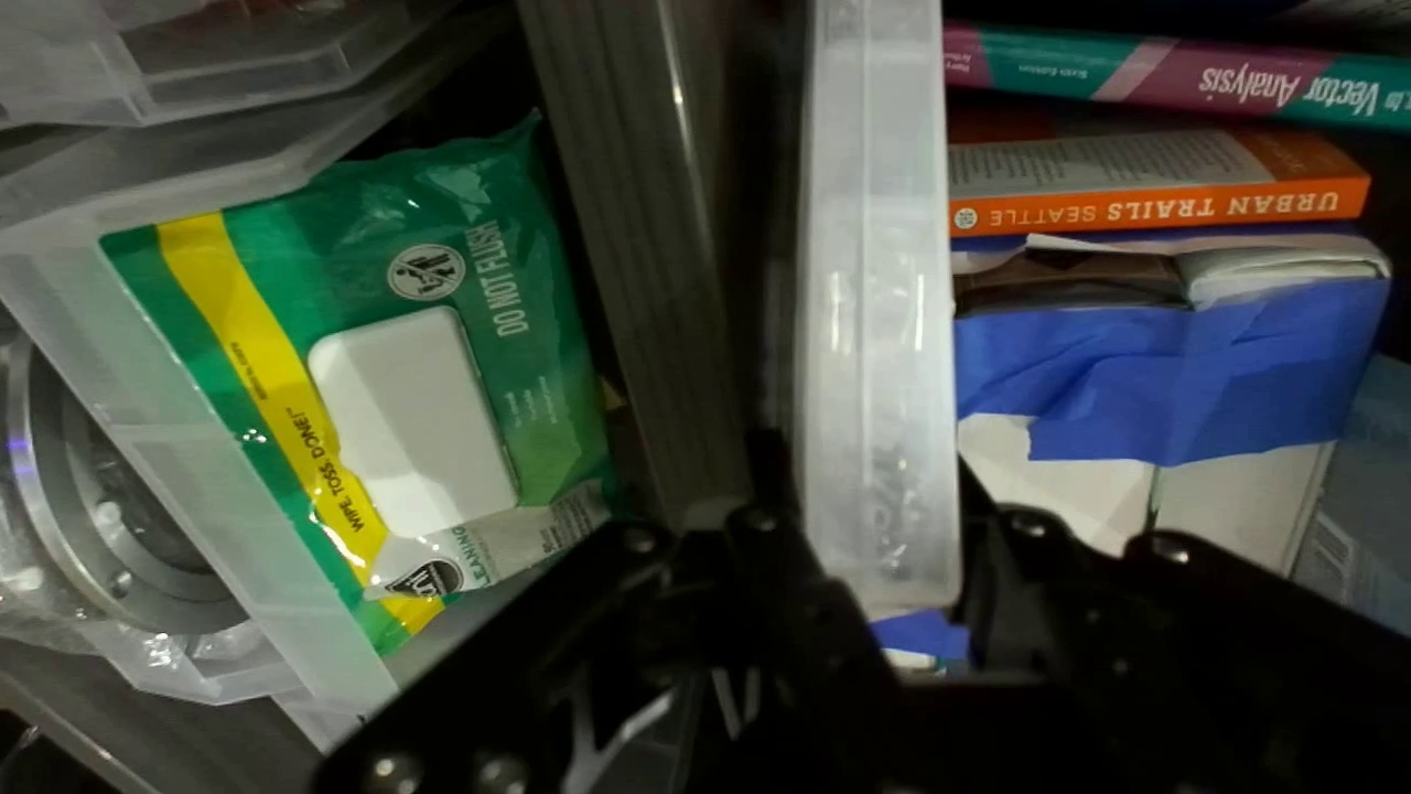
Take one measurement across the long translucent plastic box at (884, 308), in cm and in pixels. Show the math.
Actual size ≈ 2.8 cm
Edges: (796, 311), (953, 307)
Size in pixels = √((953 − 796)² + (311 − 307)²) = 157 px
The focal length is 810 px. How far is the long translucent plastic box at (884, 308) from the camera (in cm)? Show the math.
Distance = focal length × actual size ÷ size in pixels = 810 × 2.8 ÷ 157 = 14.4 cm
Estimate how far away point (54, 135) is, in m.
0.291
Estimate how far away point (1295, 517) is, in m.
0.314
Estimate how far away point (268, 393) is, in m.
0.327
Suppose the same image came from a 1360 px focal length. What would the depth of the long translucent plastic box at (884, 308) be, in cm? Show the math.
Distance = focal length × actual size ÷ size in pixels = 1360 × 2.8 ÷ 157 = 24.3 cm
